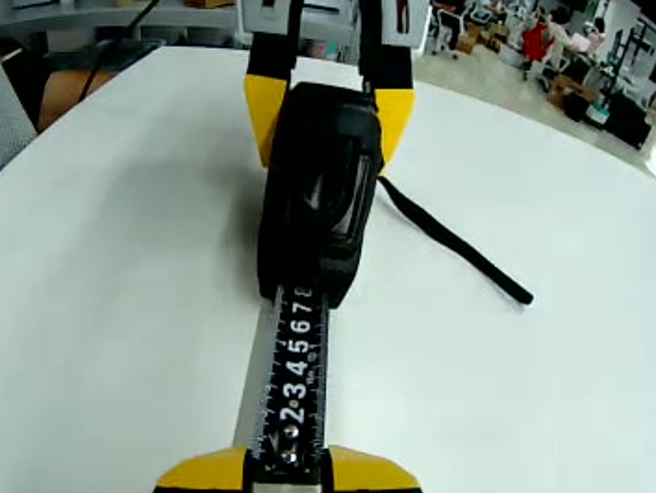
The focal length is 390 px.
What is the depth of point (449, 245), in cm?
23.8
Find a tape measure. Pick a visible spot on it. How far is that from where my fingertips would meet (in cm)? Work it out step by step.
Where the fingertips would meet: pixel (307, 443), depth ≈ 12.5 cm
Tape measure: pixel (290, 429), depth ≈ 12.3 cm
Forward = object depth - fingertip depth = 12.3 - 12.5 = -0.2 cm
Right of the fingertips ≈ -0.6 cm
Down from the fingertips ≈ -0.7 cm
Straight-line distance = sqrt(forward^2 + right^2 + down^2) = sqrt((-0.2)^2 + (-0.6)^2 + (-0.7)^2) = 0.9 cm
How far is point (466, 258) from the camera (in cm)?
23.3
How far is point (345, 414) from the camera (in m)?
0.155
